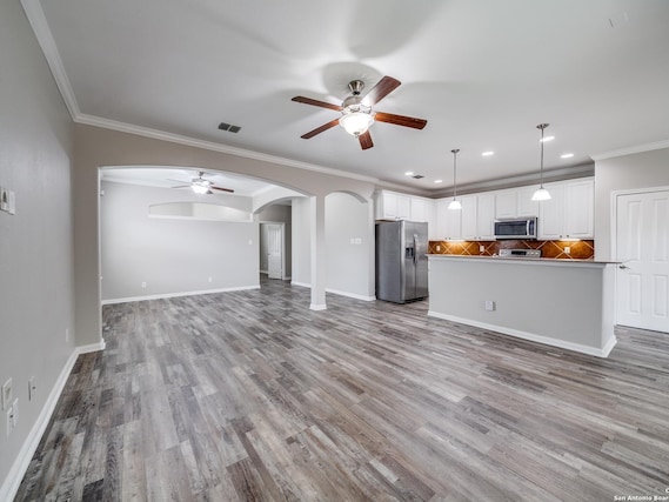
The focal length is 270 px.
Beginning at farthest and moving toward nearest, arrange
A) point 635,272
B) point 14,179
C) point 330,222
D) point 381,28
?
1. point 330,222
2. point 635,272
3. point 381,28
4. point 14,179

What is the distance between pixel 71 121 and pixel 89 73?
99 cm

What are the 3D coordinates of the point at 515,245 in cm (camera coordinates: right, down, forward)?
(421, -14, 622)

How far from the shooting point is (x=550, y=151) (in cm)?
441

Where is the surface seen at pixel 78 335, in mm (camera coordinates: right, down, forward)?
(-3057, 1009, 3281)

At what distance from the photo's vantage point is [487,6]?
5.64ft

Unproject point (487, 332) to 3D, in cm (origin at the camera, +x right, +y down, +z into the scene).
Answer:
(227, 120, 398)

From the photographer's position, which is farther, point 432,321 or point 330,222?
point 330,222

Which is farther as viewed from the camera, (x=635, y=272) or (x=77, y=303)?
(x=635, y=272)

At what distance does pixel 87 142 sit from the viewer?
3.31 metres

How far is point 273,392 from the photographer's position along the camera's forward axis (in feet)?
8.00

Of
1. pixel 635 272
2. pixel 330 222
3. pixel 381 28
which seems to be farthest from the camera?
pixel 330 222

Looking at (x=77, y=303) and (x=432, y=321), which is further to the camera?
(x=432, y=321)

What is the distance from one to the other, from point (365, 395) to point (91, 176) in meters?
4.00

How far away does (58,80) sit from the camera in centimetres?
249

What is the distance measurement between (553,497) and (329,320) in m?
3.52

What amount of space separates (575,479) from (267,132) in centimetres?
430

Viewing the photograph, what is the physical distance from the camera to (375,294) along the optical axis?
6505mm

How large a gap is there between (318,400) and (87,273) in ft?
10.5

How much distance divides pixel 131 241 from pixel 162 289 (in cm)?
130

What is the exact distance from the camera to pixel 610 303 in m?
3.33

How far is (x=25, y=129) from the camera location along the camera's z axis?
70.0 inches

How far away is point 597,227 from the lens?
452 cm
